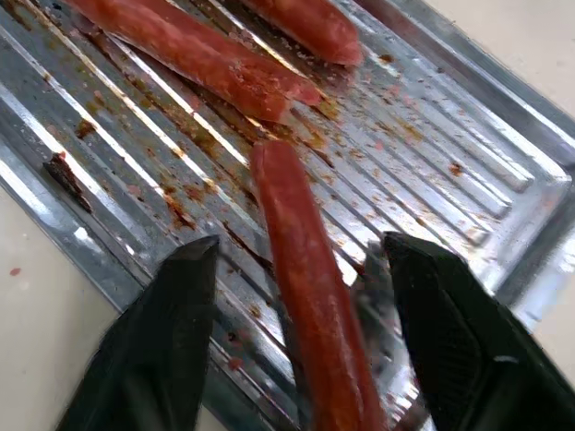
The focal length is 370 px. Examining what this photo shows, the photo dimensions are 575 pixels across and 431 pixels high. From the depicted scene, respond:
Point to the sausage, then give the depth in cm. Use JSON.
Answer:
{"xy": [305, 262], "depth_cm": 9.3}

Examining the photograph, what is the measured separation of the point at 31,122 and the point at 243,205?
0.229 feet

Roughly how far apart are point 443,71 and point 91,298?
0.140m

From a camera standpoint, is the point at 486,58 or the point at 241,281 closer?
the point at 241,281

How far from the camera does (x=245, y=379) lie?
0.321 feet

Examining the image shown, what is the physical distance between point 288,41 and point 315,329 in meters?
0.098

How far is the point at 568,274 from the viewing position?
0.353 ft

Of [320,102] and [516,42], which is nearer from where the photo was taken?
[320,102]

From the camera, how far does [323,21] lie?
0.387ft

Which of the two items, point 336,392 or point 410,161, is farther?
point 410,161

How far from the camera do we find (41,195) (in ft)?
0.337

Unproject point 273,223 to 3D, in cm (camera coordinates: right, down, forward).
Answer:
(-0.4, 0.2, 9.8)

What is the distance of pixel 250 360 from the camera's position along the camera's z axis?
100 millimetres

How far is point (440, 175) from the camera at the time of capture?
0.404 ft

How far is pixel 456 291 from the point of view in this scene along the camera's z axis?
0.233ft

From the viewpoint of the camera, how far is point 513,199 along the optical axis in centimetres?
12.3

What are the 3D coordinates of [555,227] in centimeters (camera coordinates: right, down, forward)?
(8.6, 0.4, 11.6)

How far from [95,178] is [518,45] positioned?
0.170 m
